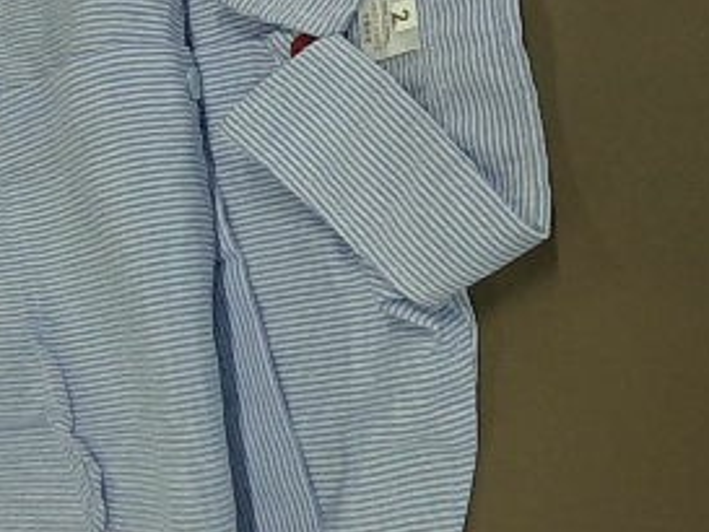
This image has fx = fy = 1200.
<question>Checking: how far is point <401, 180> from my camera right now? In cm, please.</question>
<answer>38.3 cm</answer>
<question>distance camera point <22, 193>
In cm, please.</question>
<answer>47.7 cm</answer>
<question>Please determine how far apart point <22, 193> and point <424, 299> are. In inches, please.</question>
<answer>7.4 in</answer>
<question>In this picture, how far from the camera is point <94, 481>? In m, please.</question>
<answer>0.455 m</answer>
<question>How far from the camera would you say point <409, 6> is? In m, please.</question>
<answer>0.387 m</answer>
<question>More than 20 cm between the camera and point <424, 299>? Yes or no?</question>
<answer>yes</answer>
